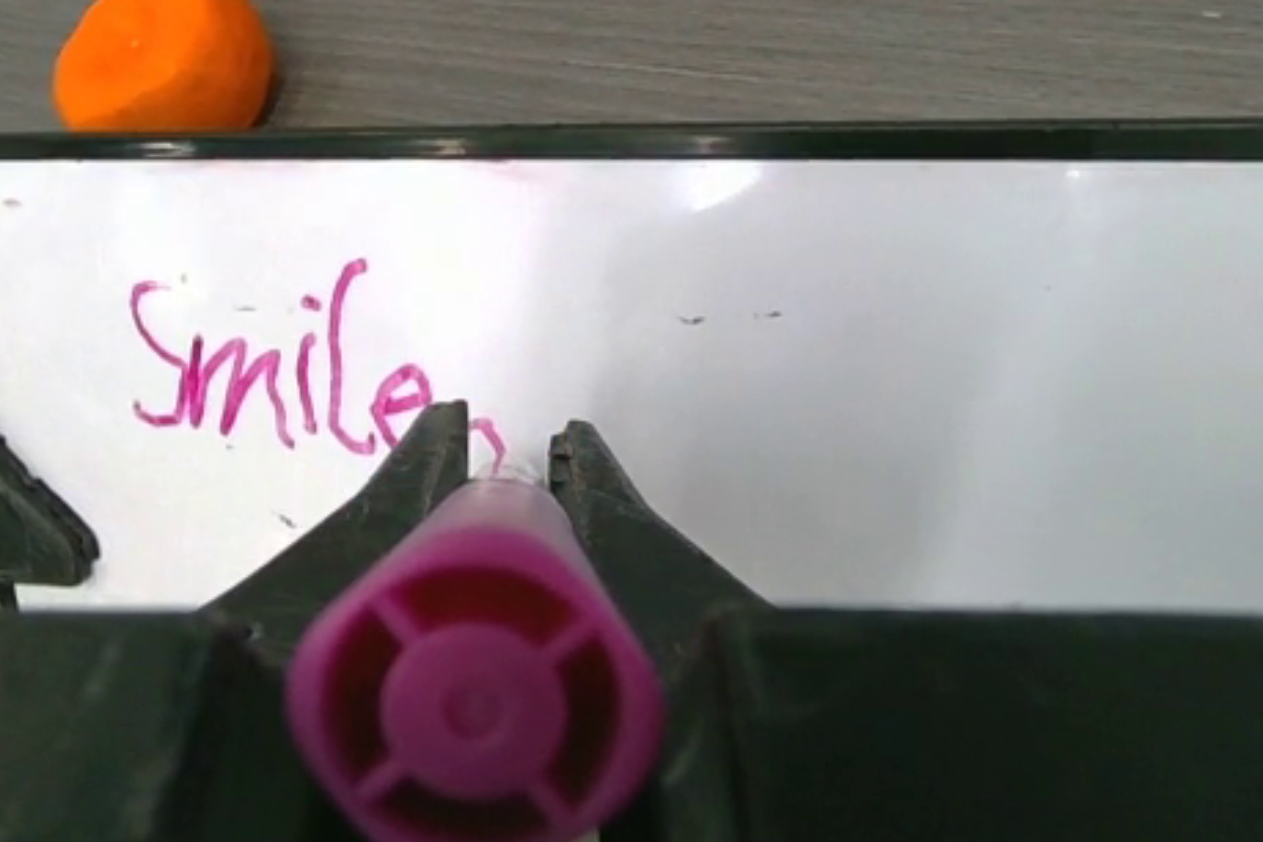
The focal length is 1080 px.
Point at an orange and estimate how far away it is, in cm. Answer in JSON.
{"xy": [171, 50], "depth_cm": 38.0}
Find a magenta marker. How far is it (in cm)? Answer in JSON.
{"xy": [471, 692], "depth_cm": 4.9}
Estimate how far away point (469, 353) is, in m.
0.200
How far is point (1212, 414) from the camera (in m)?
0.153
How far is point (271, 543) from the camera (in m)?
0.231
